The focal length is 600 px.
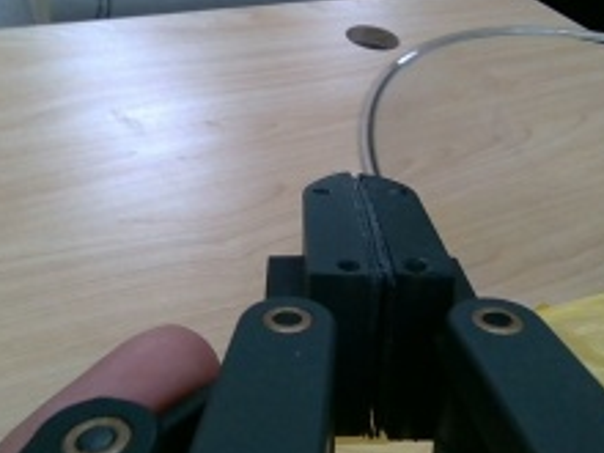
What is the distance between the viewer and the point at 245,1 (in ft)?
6.612

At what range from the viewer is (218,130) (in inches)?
15.58

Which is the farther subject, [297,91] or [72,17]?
[72,17]

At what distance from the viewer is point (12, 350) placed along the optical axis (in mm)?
259

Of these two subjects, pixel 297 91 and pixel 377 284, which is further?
pixel 297 91

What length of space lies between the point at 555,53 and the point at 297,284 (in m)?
0.551

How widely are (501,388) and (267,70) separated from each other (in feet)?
1.403

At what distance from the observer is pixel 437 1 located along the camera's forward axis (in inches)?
24.27

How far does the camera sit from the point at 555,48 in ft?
1.858

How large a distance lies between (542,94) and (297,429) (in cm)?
49.7

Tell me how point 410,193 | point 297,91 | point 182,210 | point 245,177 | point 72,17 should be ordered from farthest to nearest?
point 72,17, point 297,91, point 245,177, point 182,210, point 410,193

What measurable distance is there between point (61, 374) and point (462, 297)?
216mm

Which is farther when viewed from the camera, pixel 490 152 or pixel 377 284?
pixel 490 152

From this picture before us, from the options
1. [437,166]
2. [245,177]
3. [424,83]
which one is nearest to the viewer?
[245,177]

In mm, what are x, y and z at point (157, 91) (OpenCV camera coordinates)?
(-103, -96, 419)

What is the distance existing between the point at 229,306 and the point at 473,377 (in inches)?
9.15

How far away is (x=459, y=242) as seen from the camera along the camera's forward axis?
1.136ft

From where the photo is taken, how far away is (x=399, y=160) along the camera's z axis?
15.69 inches

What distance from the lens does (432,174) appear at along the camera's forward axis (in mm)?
391

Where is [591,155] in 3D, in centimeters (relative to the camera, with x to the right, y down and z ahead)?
(21.3, -5.3, 43.3)

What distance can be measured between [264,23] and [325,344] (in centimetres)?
49.6

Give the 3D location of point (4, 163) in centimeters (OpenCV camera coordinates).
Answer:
(-17.3, -3.7, 34.4)

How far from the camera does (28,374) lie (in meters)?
0.252
